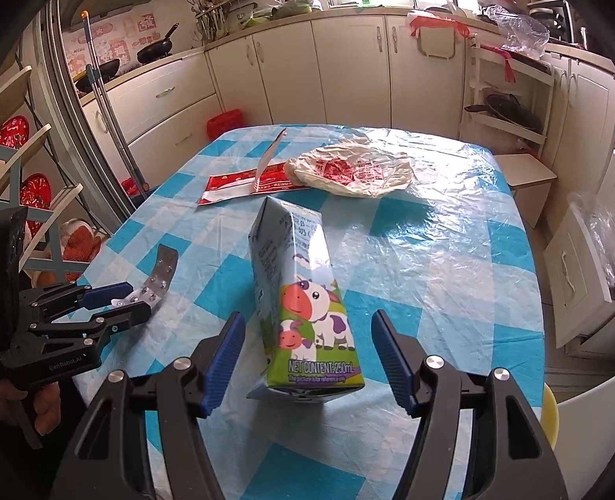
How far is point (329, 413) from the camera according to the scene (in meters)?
0.111

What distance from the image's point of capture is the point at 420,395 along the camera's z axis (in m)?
0.061

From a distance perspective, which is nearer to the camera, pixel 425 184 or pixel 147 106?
pixel 425 184

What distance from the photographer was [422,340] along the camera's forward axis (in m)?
0.131

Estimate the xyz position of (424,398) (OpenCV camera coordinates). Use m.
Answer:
(0.037, 0.046, 0.059)

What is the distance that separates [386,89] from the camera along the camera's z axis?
95.8cm

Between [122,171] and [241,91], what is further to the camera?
[241,91]

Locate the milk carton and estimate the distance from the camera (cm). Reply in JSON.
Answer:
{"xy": [304, 306], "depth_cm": 10.0}

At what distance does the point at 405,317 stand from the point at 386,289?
1.00 inches

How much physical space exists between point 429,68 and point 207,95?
131.6 cm

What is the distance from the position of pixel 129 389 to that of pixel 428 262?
0.195 m

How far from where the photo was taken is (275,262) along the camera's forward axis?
0.129 metres

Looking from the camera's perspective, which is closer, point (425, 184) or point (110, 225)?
point (425, 184)

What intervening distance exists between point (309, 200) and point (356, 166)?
0.255ft

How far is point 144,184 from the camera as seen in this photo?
75.4cm

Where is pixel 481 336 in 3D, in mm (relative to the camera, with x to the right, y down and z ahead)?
(113, 55, 121)

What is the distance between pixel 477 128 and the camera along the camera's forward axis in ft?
2.378

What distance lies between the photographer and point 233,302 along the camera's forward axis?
0.175 meters
